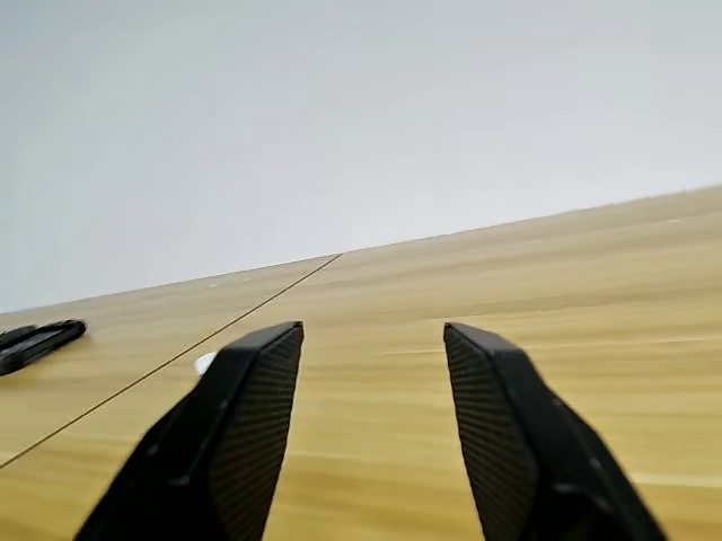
How far does the camera sit from the spot at <624, 213>?
17.9 in

Quick one: depth of the plain pale wall located at <340, 113>?
21.2 in

Give the depth of the spot at <348, 224> relative to the camera.
24.1 in

